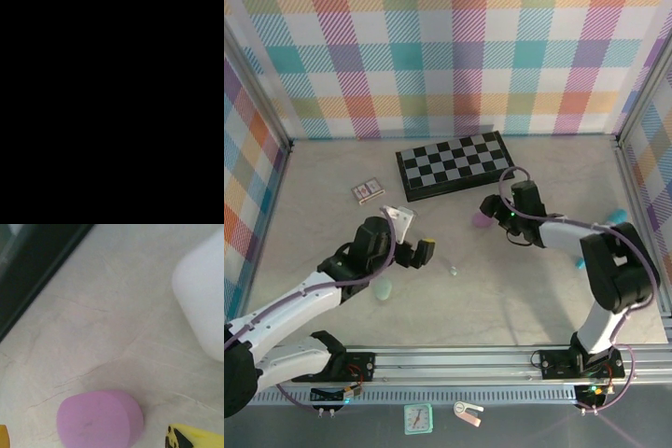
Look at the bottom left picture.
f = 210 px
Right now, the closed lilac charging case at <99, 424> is 3.4 centimeters from the gripper tips.
